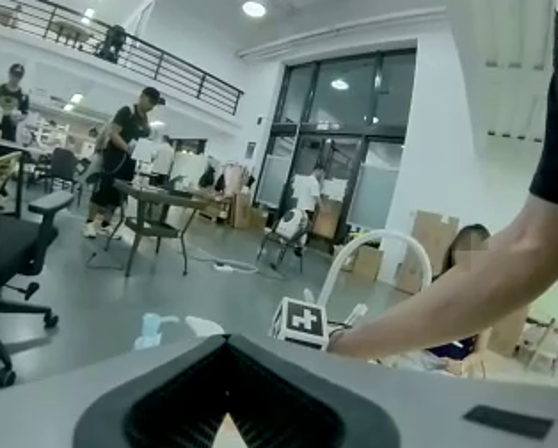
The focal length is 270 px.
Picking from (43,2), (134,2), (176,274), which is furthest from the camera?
(134,2)

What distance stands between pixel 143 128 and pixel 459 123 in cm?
460.7

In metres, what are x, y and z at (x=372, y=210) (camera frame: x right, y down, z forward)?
(1.736, -0.234, 5.020)

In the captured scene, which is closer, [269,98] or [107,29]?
[107,29]

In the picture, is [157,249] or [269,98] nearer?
[157,249]

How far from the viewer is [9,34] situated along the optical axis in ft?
8.211

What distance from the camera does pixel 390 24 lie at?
438.0 cm

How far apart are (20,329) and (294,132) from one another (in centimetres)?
619.2

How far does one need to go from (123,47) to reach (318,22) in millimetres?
4344

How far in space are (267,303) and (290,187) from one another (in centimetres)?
426.0

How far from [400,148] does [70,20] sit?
685.8 centimetres

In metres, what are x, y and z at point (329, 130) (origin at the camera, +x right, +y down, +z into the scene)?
(1.117, -1.958, 5.581)

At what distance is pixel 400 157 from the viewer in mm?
4774

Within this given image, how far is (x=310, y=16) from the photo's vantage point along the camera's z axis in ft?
17.067

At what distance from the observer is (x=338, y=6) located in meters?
4.765

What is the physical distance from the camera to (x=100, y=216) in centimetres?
238.4

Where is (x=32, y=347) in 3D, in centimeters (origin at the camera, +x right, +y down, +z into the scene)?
(-96.0, 53.6, 75.7)

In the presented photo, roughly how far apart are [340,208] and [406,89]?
2617 millimetres

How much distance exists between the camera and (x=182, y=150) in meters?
7.223

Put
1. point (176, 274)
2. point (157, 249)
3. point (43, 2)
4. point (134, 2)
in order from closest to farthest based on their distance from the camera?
point (176, 274)
point (157, 249)
point (43, 2)
point (134, 2)

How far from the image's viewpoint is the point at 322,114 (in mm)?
5748

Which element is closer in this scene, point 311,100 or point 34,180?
point 34,180

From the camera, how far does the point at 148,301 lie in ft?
5.100
